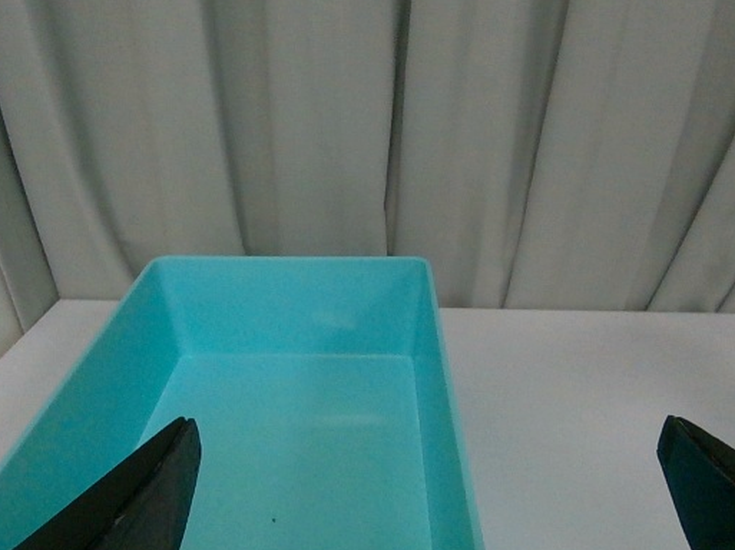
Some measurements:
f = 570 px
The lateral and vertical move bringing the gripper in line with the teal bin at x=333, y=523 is 3.2 cm left and 24.4 cm down.
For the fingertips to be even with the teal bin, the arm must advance 17.4 cm.
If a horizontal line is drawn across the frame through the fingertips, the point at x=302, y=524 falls below it.
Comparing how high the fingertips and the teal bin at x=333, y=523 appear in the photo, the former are higher.
